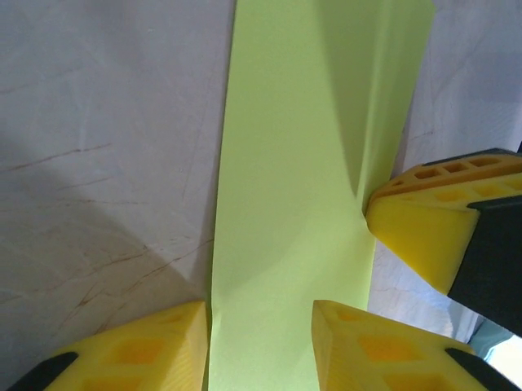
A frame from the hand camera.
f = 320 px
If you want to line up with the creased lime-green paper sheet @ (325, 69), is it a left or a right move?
right
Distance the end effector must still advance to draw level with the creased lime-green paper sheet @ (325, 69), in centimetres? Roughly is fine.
4 cm
